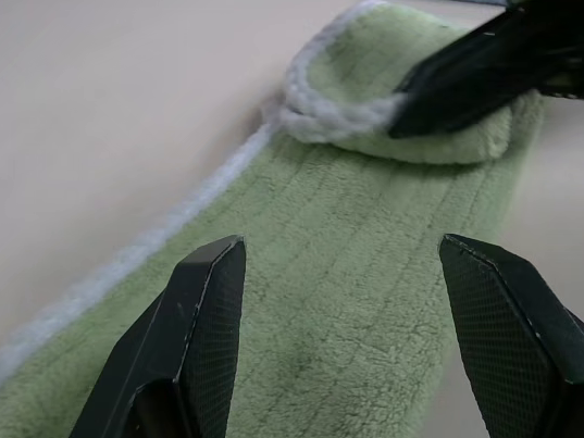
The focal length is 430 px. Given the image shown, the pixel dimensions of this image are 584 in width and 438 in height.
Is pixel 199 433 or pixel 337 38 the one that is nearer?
pixel 199 433

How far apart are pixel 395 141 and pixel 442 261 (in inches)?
3.51

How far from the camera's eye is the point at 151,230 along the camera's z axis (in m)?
0.168

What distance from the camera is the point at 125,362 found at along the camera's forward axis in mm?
63

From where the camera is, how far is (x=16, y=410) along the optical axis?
0.117 m

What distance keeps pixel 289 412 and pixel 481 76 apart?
0.136m

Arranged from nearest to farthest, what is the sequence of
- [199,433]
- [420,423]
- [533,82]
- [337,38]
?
[199,433] < [420,423] < [533,82] < [337,38]

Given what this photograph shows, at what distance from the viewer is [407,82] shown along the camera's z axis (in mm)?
179

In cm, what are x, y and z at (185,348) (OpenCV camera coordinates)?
(-1.5, 1.9, 6.2)

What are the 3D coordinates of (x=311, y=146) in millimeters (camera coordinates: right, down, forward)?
(9, -35, 203)

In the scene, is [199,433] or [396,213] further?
[396,213]

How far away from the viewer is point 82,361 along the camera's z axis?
0.417 ft

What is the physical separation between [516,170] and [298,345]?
0.440ft

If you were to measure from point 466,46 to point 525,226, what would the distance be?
77 millimetres

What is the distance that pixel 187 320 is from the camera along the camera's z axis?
6.7cm

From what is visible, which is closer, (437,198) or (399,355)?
(399,355)

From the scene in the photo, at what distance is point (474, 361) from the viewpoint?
8.5cm

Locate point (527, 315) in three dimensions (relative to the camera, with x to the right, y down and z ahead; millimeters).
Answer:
(37, 15, 65)

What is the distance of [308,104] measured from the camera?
19.0 cm

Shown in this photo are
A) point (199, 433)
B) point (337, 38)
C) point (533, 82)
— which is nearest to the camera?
point (199, 433)

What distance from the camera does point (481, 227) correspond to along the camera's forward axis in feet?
0.556

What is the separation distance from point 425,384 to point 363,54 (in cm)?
14.8
